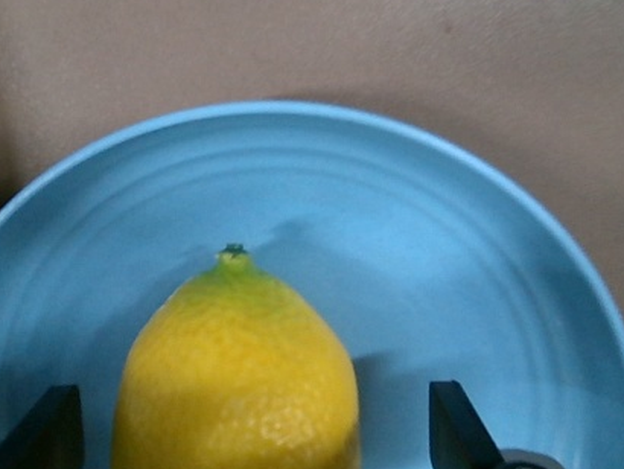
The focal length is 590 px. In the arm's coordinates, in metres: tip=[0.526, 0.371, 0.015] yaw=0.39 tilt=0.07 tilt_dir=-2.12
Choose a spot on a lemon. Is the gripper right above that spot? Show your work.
Lemon: at (236, 410)
Going straight down, the gripper lands at: (257, 390)
Gap right in the image ≈ 0.001 m
Gap up in the image ≈ 0.019 m (measured in the arm's xy plane; from this camera angle, the point appears below the landing spot)
Image right, in the arm's axes = (cos(yaw), sin(yaw)) = (cos(0.39), sin(0.39)) = (0.925, 0.380)
Image up, in the arm's axes = (-sin(yaw), cos(yaw)) = (-0.380, 0.925)
Move = gap right × image right + gap up × image up = 0.001 × (0.925, 0.380) + 0.019 × (-0.380, 0.925) = (-0.006, 0.018) m
Target = tip + move = (0.526, 0.371) + (-0.006, 0.018) = (0.520, 0.389) m
Length of the move = √((-0.006)² + 0.018²) = 0.019 m
Lined up (within 0.02 m)? 0.019 < 0.02, so yes
